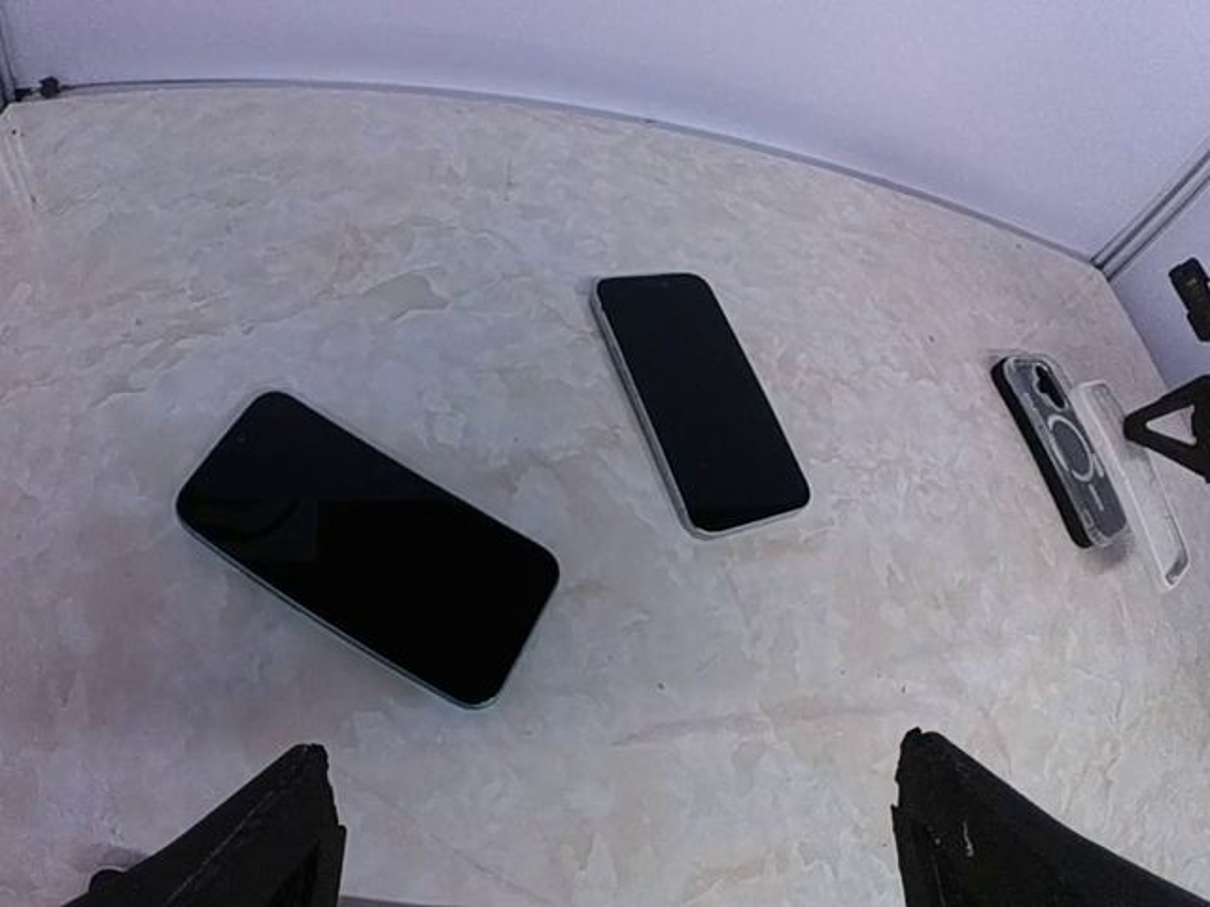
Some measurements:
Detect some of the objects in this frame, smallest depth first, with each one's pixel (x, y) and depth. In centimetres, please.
black smartphone: [430, 584]; 24.1 cm
black smartphone: [726, 462]; 31.2 cm
clear phone case: [1152, 520]; 34.3 cm
black smartphone: [1033, 390]; 42.2 cm

